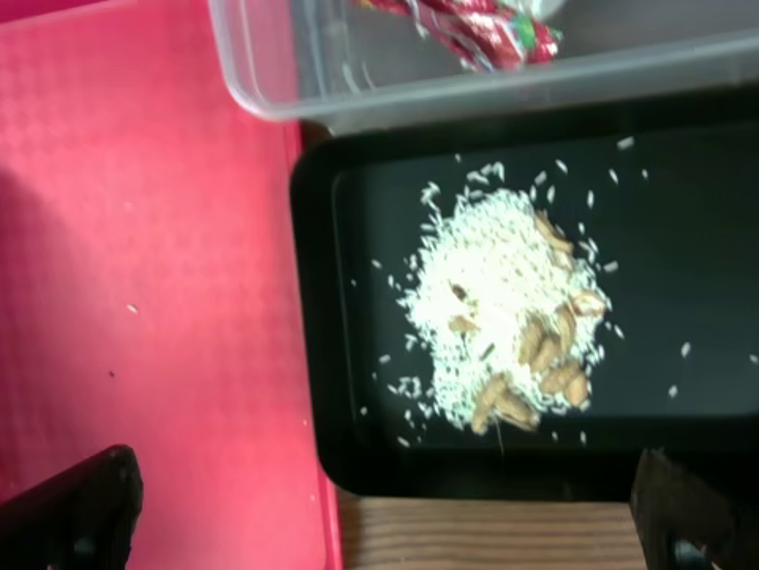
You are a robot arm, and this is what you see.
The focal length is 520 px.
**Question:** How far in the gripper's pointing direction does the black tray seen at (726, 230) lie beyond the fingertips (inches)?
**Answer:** Approximately 6.7 in.

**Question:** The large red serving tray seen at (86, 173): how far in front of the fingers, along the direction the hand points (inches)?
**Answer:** About 10.0 in, forward only.

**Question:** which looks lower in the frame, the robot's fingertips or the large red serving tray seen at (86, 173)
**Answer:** The robot's fingertips are lower in the frame.

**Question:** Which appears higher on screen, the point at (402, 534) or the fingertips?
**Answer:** The fingertips are higher in the shot.

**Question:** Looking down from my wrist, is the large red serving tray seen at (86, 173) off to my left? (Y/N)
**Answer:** Y

